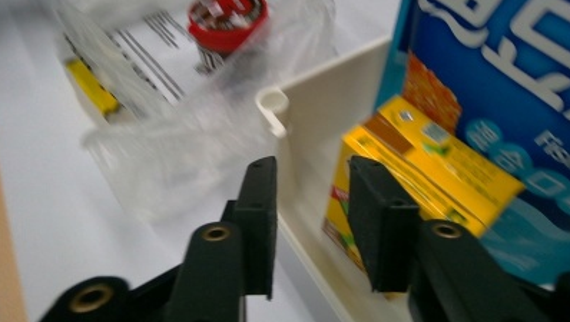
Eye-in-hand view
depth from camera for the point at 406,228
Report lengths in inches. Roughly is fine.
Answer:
3
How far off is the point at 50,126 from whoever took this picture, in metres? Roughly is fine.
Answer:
0.28
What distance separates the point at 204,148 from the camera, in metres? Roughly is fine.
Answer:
0.22
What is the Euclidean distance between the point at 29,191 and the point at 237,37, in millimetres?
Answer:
205
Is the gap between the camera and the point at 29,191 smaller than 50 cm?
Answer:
yes
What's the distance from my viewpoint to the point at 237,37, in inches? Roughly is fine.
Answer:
9
